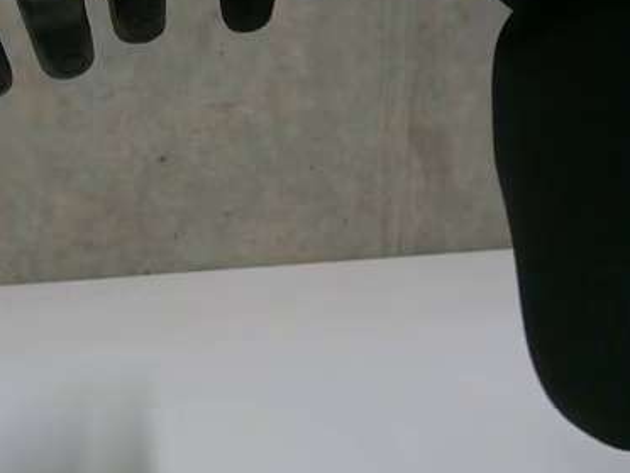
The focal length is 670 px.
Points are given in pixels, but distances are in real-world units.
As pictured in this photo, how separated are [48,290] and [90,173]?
0.337ft

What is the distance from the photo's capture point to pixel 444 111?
2.010 ft

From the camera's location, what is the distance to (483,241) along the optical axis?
65.4 cm

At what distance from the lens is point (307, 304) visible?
19.75 inches

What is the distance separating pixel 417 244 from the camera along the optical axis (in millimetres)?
636

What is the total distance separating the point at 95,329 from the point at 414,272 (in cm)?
27.8

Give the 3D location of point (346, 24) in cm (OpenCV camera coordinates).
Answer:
(2.5, -17.7, 57.2)

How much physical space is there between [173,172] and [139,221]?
51 mm

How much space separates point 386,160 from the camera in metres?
0.609

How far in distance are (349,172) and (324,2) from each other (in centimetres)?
14.3

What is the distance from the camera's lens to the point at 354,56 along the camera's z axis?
58.0 cm

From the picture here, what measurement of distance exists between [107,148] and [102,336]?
0.179 m

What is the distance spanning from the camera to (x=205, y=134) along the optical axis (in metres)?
0.562

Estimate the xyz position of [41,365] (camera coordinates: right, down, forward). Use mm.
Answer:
(-166, 78, 388)

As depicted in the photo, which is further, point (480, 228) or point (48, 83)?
point (480, 228)

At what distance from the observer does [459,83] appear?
610mm

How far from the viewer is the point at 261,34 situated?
1.824 ft

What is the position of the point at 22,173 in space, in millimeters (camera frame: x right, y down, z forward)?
(-238, -51, 531)

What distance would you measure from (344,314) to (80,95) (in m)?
0.274
